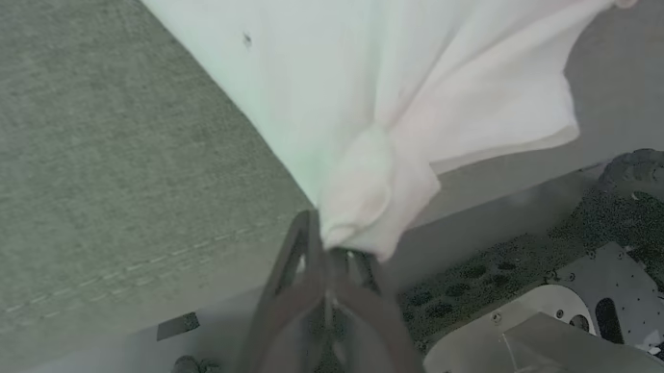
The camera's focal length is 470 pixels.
1. Please give distance of pixel <20, 91> from pixel <45, 42>. Give it in inches.
0.5
2. Now find how far pixel <2, 148> is from pixel <90, 30>. Give it in inches.
1.4
3. Give the depth of pixel <20, 91> relative to the camera. Give it in inches.
4.1
4. camera to pixel <2, 148> distance pls
Give it in inches.
4.2
5. Distance of pixel <19, 123> from the lens in inches?
4.2
6. distance from camera to pixel <25, 2> in inches?
3.8
7. Tell me the distance from the camera to pixel <90, 30>. Give it in inches.
4.1
